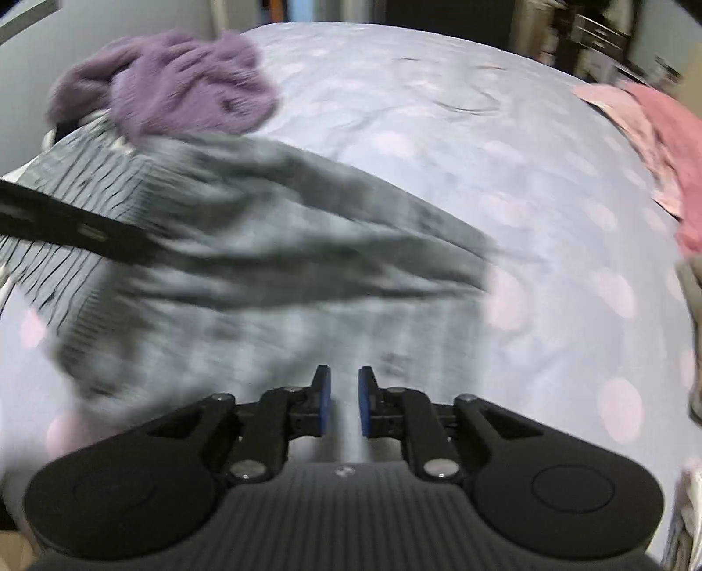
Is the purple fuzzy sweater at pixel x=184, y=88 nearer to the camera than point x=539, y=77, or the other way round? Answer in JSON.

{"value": "purple fuzzy sweater at pixel x=184, y=88"}

